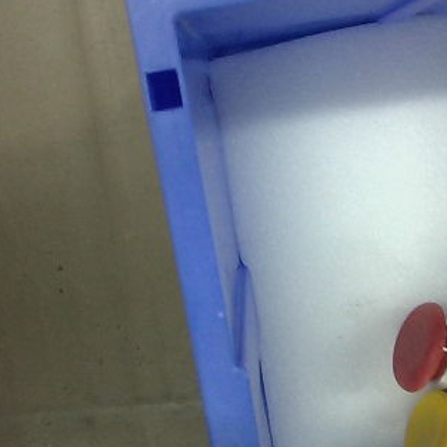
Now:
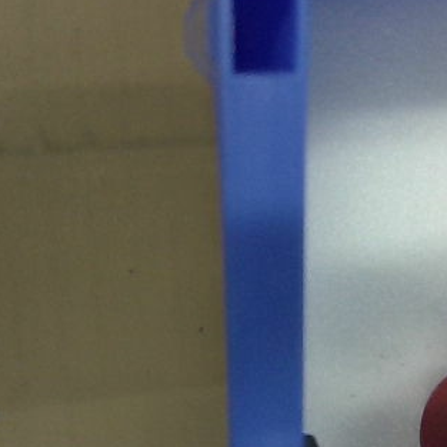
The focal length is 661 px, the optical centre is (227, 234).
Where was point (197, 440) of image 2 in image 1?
out of view
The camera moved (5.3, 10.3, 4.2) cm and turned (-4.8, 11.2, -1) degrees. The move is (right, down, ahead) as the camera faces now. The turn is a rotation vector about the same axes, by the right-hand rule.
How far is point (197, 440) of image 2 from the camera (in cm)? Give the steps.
Same point in image 1: out of view, so can't triangulate
Depth by eye: about 35.8 cm
